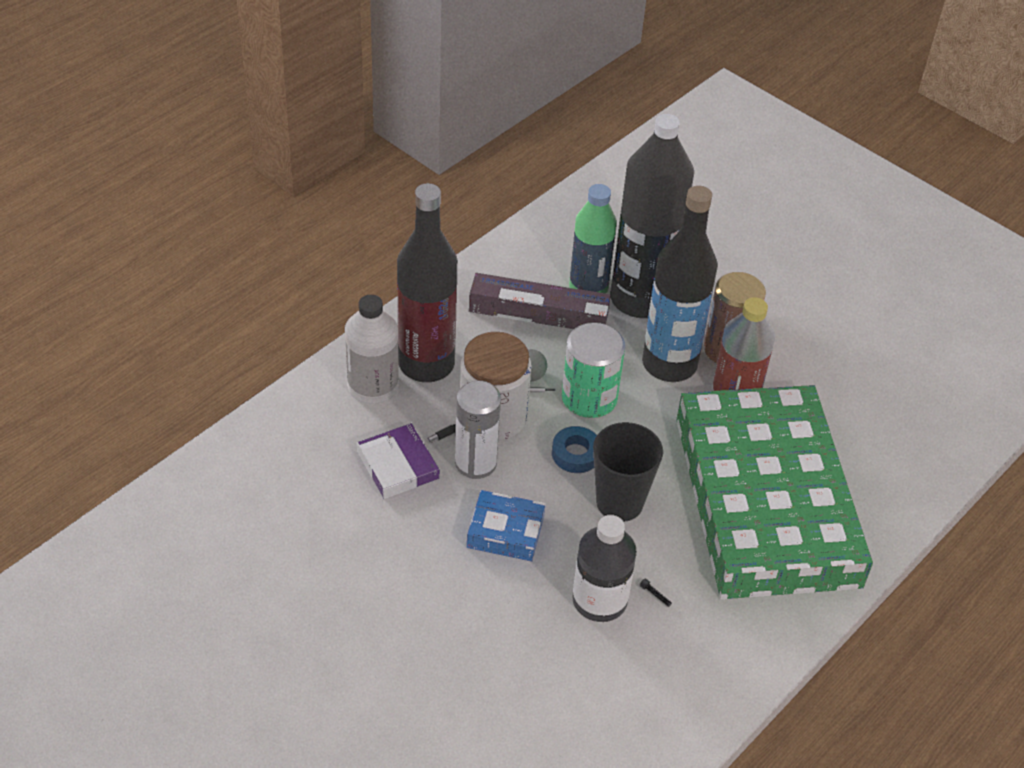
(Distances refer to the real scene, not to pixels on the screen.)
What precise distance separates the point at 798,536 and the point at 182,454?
76.9cm

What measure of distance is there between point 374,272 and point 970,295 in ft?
4.797

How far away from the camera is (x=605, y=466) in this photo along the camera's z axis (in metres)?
1.877

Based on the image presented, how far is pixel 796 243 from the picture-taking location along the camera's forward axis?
7.561 feet

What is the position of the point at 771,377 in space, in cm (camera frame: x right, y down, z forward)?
(34.8, -0.9, 212.8)

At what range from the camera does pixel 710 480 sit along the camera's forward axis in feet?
6.352

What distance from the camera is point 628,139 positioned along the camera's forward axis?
2.443m

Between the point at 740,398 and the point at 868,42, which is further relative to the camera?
the point at 868,42

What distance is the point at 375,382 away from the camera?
203.3cm

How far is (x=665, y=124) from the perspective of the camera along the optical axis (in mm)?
1982

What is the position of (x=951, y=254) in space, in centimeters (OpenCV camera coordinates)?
(63.9, -18.8, 230.4)

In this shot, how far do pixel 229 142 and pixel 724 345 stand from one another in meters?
1.911

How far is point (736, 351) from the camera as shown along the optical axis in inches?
78.78

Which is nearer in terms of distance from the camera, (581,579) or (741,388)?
(581,579)

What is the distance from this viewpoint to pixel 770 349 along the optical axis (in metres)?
2.008

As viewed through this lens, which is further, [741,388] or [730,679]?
[741,388]

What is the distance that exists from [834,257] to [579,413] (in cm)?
49.5
